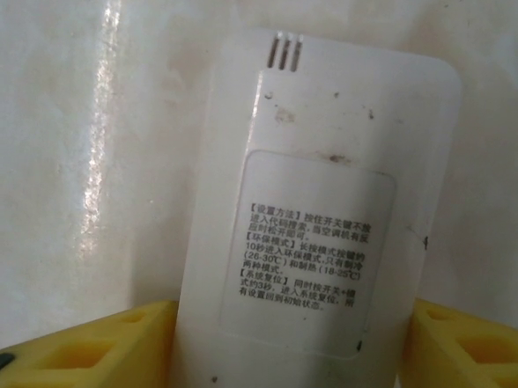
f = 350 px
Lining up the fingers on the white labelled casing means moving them 7 millimeters to the right and 38 millimeters up.
